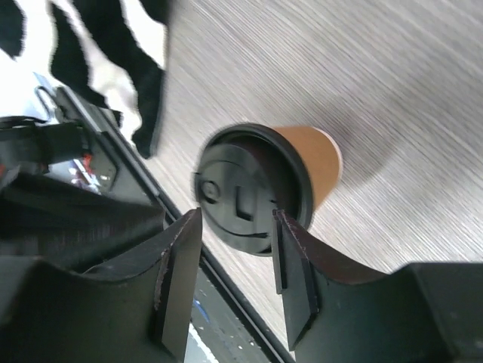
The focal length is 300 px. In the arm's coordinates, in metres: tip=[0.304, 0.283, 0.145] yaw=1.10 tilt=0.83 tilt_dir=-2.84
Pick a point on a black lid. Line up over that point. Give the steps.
Black lid: pixel (241, 201)
Spot straight below the gripper: (261, 203)
Error right in the image ≈ -0.014 m
Error up in the image ≈ -0.003 m
Image right, in the arm's axes = (cos(yaw), sin(yaw)) = (cos(1.10), sin(1.10)) = (0.454, 0.891)
Image up, in the arm's axes = (-sin(yaw), cos(yaw)) = (-0.891, 0.454)
Move = error right × image right + error up × image up = -0.014 × (0.454, 0.891) + (-0.003) × (-0.891, 0.454) = (-0.004, -0.014) m
New position = tip + move = (0.304, 0.283) + (-0.004, -0.014) = (0.300, 0.269) m
Distance to move = √((-0.004)² + (-0.014)²) = 0.015 m
Already lined up (within 0.02 m)? 0.015 < 0.02, so yes
